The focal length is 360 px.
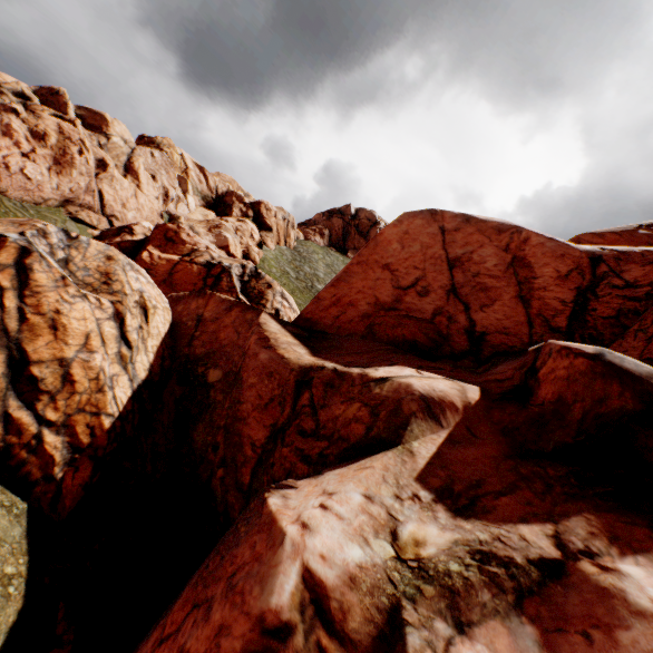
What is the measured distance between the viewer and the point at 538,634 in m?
5.39

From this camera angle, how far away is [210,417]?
47.9 feet

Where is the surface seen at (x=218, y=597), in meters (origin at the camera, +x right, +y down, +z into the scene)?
(-1.83, 4.61, 6.01)

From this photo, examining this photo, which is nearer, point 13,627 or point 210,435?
point 13,627

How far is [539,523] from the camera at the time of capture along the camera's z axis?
7.12 metres

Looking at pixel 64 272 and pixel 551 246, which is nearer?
pixel 64 272

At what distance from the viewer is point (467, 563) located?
6254 millimetres

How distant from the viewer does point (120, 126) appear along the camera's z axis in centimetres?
2921

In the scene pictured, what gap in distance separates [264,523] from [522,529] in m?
5.03

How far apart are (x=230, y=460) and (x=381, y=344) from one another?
8657 mm

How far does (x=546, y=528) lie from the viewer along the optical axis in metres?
6.96

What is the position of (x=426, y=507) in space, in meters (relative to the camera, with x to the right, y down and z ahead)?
(2.11, 3.84, 7.52)

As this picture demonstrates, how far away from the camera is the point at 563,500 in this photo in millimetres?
7643

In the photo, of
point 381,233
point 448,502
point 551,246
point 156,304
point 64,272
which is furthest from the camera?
point 381,233

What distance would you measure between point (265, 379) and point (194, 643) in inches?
326

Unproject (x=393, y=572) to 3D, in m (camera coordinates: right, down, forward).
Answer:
(1.14, 4.18, 6.03)

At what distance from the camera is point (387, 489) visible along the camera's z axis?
7.72 m

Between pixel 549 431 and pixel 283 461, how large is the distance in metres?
7.85

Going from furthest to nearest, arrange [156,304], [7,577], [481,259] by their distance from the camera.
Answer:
[481,259], [156,304], [7,577]

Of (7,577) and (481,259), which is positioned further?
(481,259)

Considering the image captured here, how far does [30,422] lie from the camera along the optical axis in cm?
1053

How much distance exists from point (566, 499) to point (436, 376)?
5491 mm

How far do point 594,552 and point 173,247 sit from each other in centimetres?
2416
